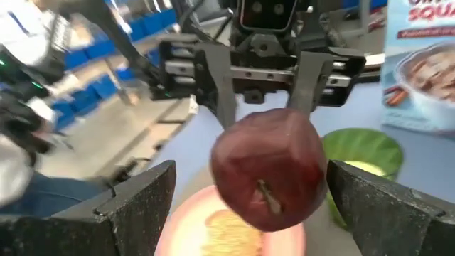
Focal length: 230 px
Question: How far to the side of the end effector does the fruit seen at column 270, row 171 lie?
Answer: Right 0.3 inches

